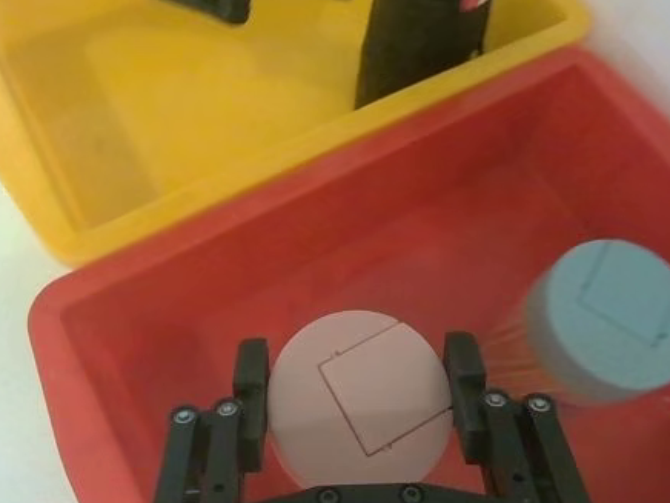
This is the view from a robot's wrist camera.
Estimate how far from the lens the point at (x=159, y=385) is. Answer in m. 0.245
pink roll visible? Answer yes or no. yes
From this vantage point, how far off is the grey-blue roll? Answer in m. 0.186
